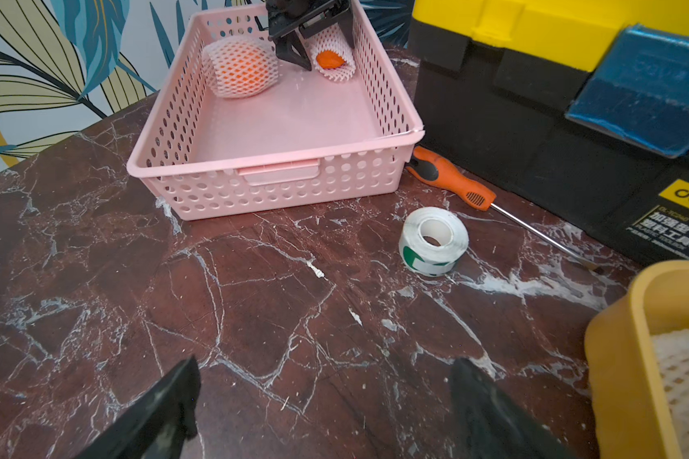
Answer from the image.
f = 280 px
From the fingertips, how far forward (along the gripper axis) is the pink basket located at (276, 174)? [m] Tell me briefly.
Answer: 0.169 m in the pointing direction.
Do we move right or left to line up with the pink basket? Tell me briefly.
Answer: Pretty sure it's left.
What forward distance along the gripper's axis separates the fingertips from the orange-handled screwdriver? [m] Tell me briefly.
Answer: Close to 0.204 m.
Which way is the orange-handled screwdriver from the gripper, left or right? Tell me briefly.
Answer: Right.
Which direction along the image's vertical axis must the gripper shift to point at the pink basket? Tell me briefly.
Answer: Up.
